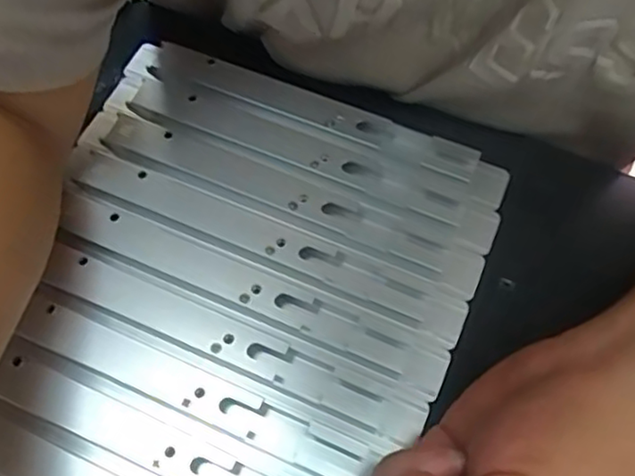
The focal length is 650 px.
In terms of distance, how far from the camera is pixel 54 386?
0.267 metres

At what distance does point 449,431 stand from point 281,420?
71 mm

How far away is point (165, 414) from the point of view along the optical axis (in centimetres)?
27.0

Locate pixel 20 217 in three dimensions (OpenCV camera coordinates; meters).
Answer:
(-0.119, -0.008, 0.260)

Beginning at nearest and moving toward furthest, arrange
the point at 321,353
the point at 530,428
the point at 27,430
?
the point at 530,428 → the point at 27,430 → the point at 321,353

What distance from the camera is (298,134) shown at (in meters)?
0.335

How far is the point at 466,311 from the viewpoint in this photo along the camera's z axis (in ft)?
0.999

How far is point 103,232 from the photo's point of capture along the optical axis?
1.022ft

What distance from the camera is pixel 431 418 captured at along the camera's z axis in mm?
283

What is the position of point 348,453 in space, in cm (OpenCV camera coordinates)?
(1.3, 8.9, 26.9)

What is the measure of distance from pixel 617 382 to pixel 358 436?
0.109 meters

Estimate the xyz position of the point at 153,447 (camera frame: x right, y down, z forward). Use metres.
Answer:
(-0.067, 0.085, 0.265)

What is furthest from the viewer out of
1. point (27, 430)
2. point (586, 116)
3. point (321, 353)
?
point (586, 116)

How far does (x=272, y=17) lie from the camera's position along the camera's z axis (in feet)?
1.033

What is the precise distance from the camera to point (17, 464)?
0.251 m

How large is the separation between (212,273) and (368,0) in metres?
0.139

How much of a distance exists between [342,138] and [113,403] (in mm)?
167

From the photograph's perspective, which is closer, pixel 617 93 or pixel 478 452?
pixel 478 452

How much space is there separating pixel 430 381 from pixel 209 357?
0.321ft

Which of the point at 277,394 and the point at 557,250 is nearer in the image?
the point at 277,394

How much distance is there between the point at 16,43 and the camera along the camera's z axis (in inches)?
9.77

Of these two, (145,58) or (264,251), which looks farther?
(145,58)

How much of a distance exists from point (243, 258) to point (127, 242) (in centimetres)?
5.6
